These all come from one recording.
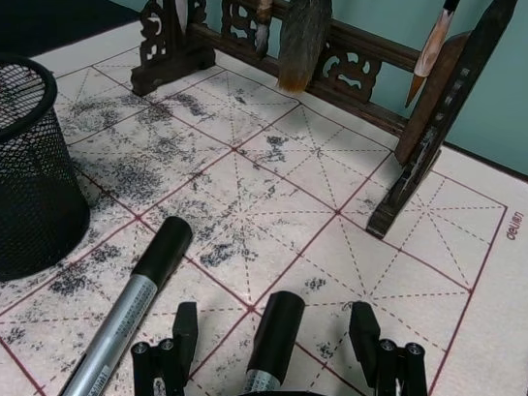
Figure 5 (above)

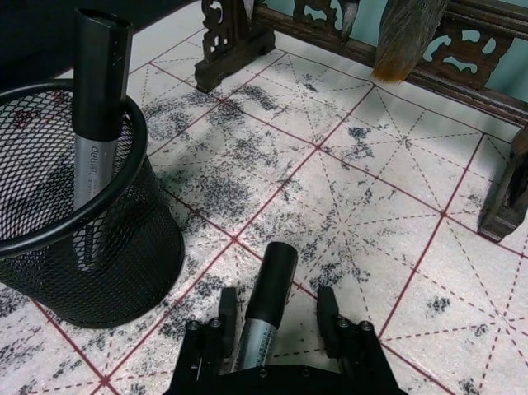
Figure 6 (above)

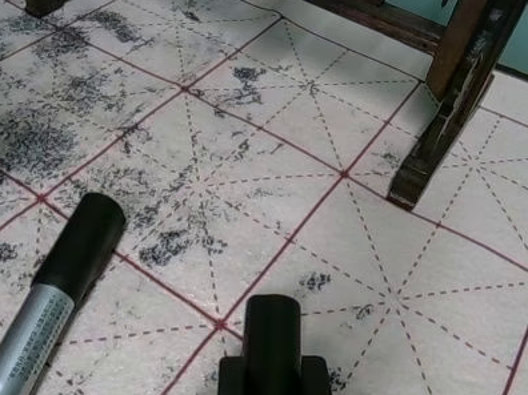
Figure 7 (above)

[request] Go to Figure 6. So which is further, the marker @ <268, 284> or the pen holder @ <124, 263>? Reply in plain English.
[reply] Between the marker @ <268, 284> and the pen holder @ <124, 263>, the one lying at greater depth is the marker.
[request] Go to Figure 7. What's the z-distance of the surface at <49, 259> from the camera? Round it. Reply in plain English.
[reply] The depth at the surface at <49, 259> is 19 cm.
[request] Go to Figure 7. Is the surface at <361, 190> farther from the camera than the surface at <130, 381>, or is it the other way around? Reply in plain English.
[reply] Of the pair the surface at <361, 190> and the surface at <130, 381>, the one farther out is the surface at <361, 190>.
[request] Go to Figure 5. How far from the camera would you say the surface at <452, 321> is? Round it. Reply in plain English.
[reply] The depth at the surface at <452, 321> is 22 cm.
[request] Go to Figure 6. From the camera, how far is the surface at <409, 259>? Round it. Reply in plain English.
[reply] The surface at <409, 259> lies at roughly 19 cm from the camera.
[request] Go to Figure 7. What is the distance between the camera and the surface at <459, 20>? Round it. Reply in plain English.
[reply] The surface at <459, 20> lies at roughly 22 cm from the camera.
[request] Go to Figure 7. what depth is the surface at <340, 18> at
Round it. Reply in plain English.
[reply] The distance between the lens and the surface at <340, 18> is 35 cm.
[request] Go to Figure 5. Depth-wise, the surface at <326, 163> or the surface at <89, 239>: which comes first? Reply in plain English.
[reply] Measured from the camera, the closer of the surface at <326, 163> and the surface at <89, 239> is the surface at <89, 239>.
